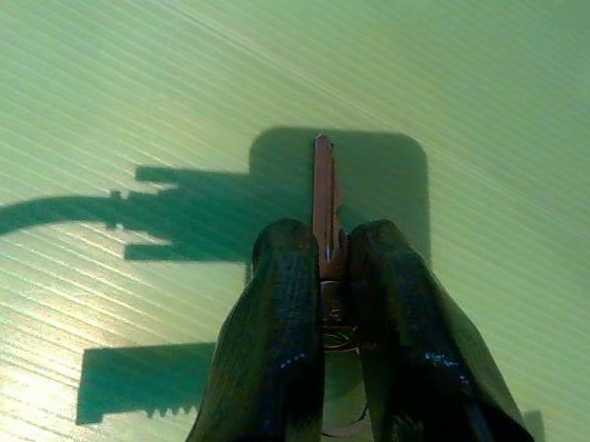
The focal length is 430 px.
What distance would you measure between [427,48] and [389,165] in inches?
1.47

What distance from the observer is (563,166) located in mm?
130

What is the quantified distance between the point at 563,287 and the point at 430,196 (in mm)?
51

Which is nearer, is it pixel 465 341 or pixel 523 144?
pixel 465 341

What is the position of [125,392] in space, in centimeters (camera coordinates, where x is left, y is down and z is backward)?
(3.8, 3.8, -9.7)

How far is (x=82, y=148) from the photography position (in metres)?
0.101

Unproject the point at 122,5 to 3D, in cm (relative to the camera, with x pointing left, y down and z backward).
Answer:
(4.2, -5.3, -10.4)

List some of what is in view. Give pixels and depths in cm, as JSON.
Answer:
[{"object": "brass key", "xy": [326, 199], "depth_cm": 12.2}]

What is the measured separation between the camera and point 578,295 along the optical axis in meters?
0.127

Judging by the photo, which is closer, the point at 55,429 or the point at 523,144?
the point at 55,429

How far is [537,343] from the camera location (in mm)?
122

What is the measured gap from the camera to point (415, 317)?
3.27 inches

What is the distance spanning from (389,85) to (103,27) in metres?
0.075

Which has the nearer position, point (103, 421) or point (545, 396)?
point (103, 421)

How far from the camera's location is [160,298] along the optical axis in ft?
0.328

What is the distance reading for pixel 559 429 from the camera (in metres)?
0.121

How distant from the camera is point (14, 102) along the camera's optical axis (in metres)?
0.099

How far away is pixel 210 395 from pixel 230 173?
0.168 ft
